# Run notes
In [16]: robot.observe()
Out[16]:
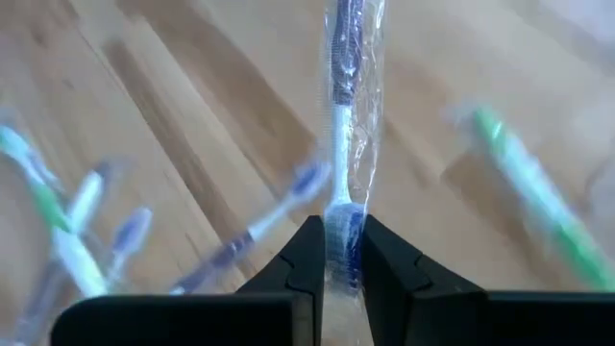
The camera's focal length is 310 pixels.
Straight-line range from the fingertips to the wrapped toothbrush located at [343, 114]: 1.5 inches.
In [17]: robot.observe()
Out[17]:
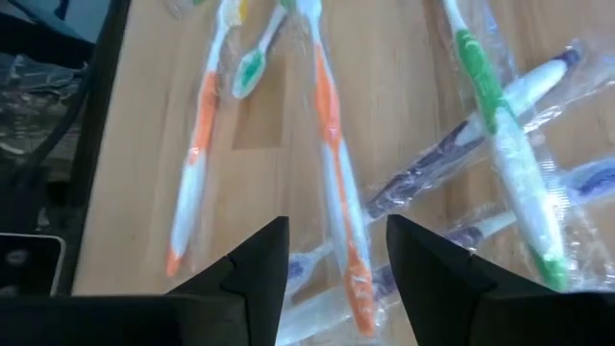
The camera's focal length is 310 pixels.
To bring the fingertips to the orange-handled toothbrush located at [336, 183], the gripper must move 0.0 inches left, 0.2 inches up and 1.2 inches forward.
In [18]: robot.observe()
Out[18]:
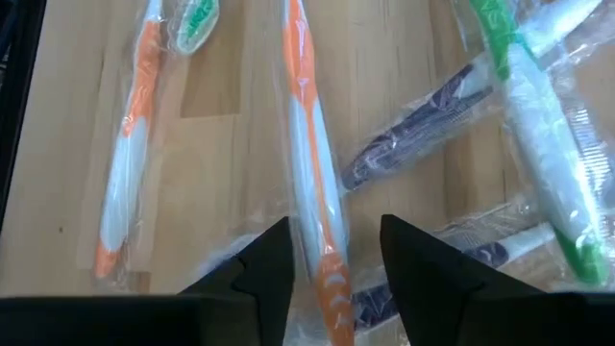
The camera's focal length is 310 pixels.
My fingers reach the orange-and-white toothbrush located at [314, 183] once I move 0.4 inches left, 0.7 inches up and 0.2 inches back.
